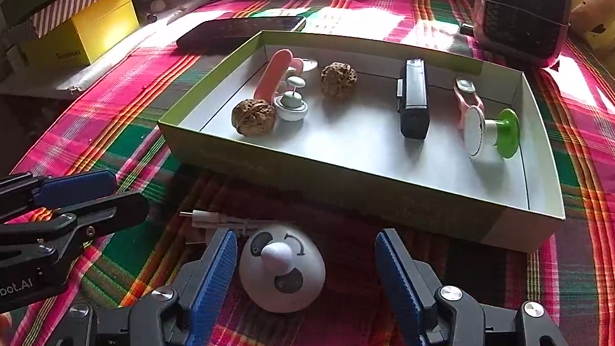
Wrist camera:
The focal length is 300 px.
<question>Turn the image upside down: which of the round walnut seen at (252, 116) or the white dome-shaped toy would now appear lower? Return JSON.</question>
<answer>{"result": "the round walnut"}</answer>
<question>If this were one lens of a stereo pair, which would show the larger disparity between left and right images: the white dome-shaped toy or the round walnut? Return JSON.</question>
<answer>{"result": "the white dome-shaped toy"}</answer>
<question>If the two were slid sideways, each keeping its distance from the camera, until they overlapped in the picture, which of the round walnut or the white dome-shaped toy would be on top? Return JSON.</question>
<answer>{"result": "the white dome-shaped toy"}</answer>
